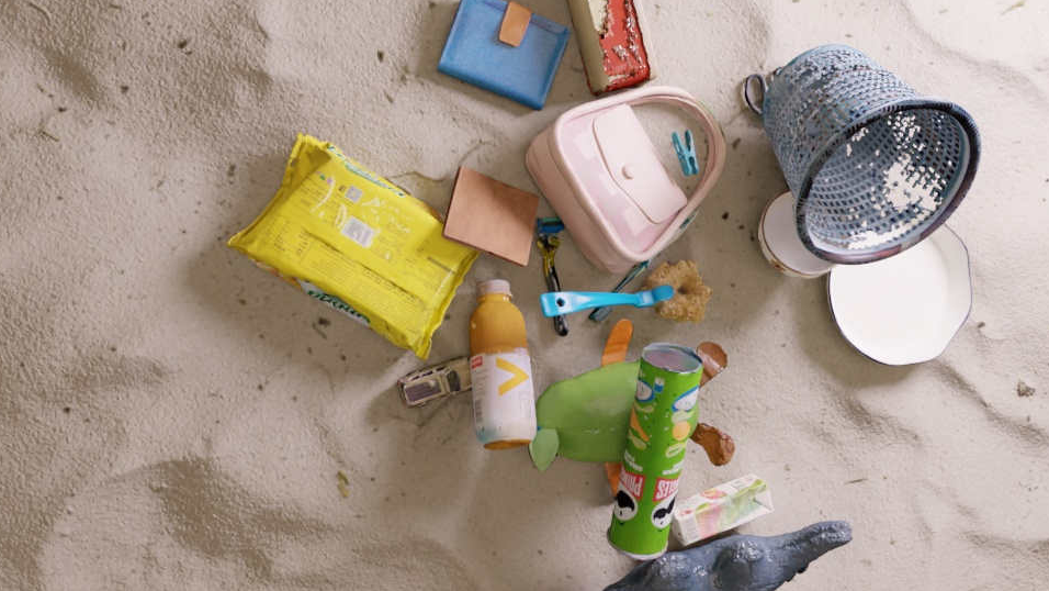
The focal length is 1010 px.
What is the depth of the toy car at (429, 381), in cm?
115.3
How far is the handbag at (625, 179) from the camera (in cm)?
120.1
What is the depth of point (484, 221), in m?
1.132
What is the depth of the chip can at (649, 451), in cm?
111.8
